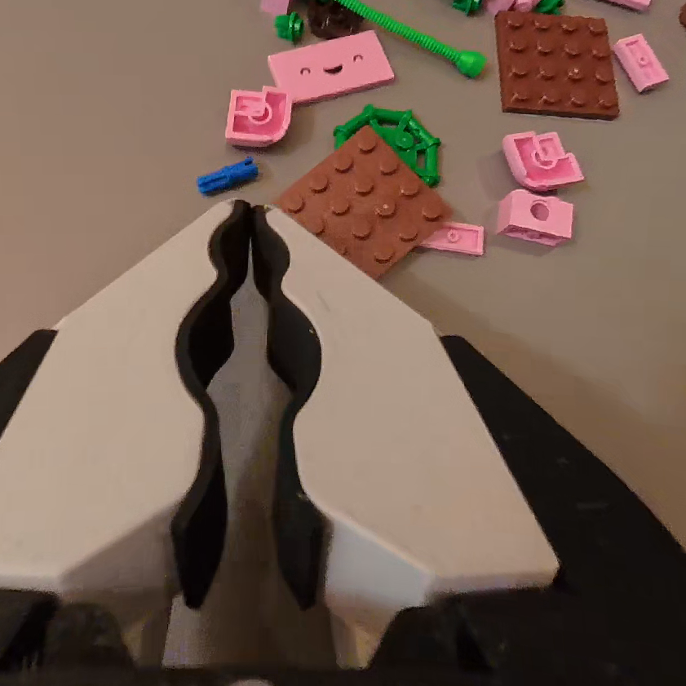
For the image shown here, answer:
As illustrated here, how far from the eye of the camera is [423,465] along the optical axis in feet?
0.261

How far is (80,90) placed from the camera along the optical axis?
0.532 feet

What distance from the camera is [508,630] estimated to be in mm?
66

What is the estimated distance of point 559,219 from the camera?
0.173 m

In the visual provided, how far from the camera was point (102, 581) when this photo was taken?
65mm

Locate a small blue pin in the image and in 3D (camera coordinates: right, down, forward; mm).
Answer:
(226, 176), at (-31, -44, 161)

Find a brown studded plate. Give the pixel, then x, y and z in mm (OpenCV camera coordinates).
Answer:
[365,211], at (4, -35, 165)
